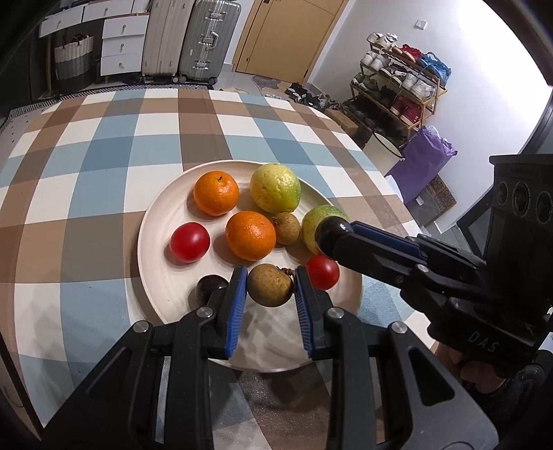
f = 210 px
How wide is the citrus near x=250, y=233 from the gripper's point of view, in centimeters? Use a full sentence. The citrus near x=250, y=233 is roughly 4.6 centimeters across.
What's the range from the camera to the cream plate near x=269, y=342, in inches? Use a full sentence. In this image, the depth of the cream plate near x=269, y=342 is roughly 6.4 inches.
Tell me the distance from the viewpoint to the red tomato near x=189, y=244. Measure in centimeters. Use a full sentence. The distance from the camera to the red tomato near x=189, y=244 is 16.9 centimeters.
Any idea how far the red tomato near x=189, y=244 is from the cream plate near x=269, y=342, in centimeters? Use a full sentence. A string stretched from the red tomato near x=189, y=244 to the cream plate near x=269, y=342 would measure 11.0 centimeters.
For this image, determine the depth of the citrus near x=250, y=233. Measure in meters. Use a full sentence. The citrus near x=250, y=233 sits 0.187 meters from the camera.
